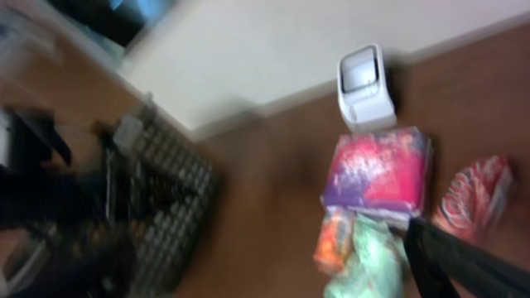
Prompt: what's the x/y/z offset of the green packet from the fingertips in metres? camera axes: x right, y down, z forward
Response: (0.125, 0.116, 0.212)

